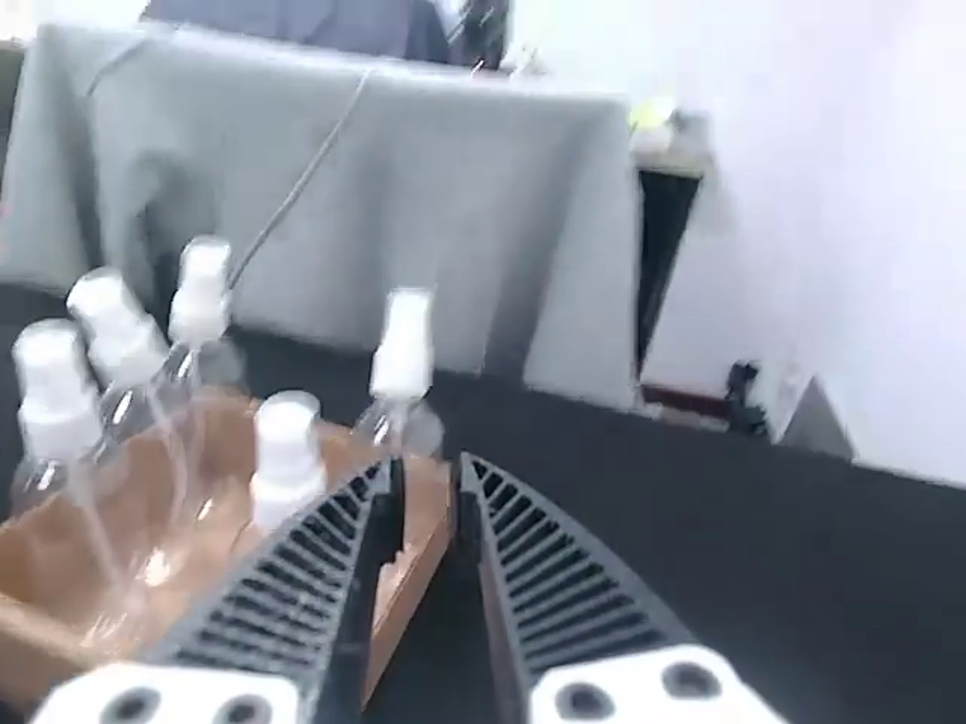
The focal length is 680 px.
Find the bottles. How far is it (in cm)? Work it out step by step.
Location: (289, 438)
Edges: (256, 469), (325, 480)
Size in the image = sqrt((325 - 256)^2 + (480 - 469)^2) = 70 px
Physical size ≈ 2.3 cm
Distance = focal length * physical size / size in the image = 680 * 2.3 / 70 = 22.3 cm
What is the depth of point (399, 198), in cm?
60.0
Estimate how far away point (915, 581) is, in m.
0.363
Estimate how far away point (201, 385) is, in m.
0.313
